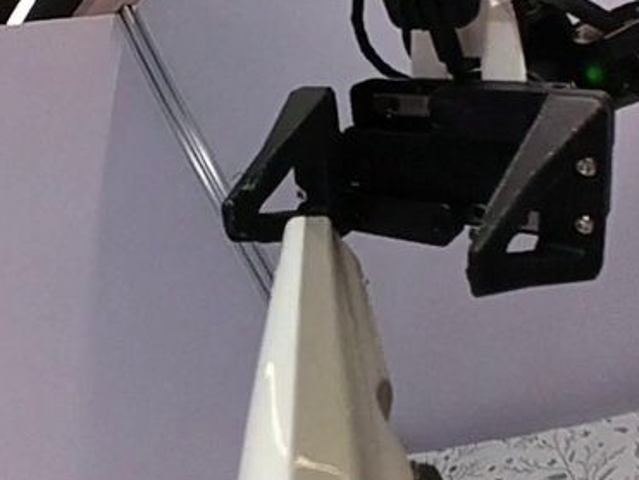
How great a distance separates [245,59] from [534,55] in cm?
68.7

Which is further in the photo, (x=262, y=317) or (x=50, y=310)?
(x=262, y=317)

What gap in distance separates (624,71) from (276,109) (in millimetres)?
677

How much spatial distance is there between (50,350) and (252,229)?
0.636 m

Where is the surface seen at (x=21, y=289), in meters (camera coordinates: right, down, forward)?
(-0.402, 0.073, 0.726)

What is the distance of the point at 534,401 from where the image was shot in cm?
82.9

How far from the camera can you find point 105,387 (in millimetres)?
768

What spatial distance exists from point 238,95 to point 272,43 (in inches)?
4.52

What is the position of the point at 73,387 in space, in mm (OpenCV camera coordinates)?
(-331, 203, 732)

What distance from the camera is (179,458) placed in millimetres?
806

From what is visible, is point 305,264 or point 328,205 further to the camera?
point 328,205

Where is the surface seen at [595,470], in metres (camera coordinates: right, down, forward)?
(0.331, 0.287, 0.628)

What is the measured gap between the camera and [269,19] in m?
0.858

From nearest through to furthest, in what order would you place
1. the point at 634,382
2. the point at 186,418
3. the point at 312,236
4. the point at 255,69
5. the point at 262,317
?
the point at 312,236
the point at 634,382
the point at 186,418
the point at 255,69
the point at 262,317

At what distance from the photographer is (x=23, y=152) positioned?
2.590ft

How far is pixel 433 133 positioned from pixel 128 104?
2.783 ft

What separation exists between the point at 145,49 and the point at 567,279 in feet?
3.192

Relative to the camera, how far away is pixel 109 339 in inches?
31.41

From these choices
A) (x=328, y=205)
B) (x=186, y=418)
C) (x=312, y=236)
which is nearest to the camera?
(x=312, y=236)

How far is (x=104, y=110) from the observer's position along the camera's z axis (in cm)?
92.2

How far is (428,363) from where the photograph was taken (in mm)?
920

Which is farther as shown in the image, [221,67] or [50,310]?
[221,67]

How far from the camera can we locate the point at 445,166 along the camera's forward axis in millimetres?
233
